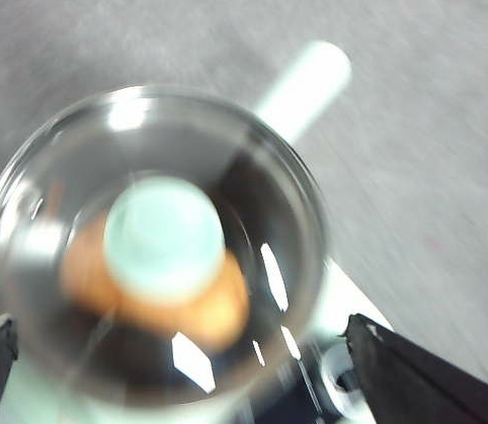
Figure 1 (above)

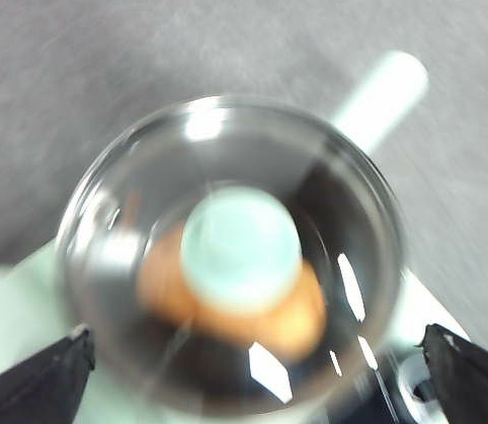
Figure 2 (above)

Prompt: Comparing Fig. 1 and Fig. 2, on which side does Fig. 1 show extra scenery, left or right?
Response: right

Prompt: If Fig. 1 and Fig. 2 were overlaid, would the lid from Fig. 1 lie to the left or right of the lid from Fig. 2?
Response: left

